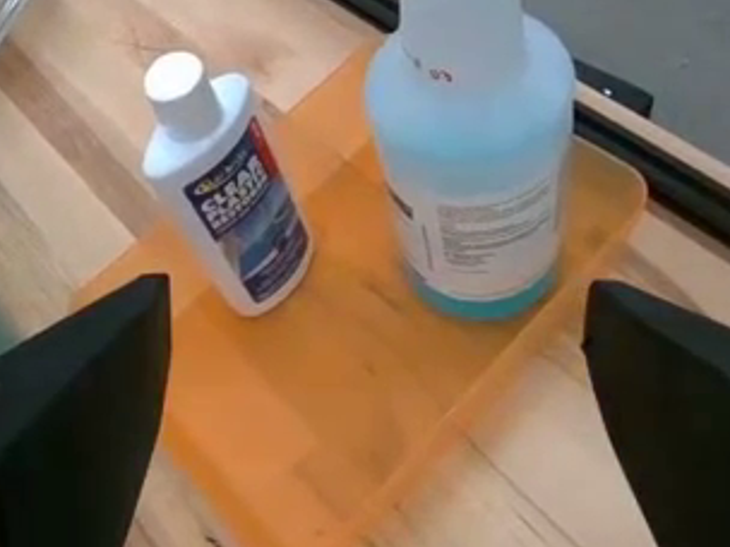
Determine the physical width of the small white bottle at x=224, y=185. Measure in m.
0.061 metres
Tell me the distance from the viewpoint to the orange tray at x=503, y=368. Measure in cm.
38.8 centimetres
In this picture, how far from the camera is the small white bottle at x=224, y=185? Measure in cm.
36.0 centimetres
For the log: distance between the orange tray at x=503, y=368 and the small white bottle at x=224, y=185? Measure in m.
0.166 metres
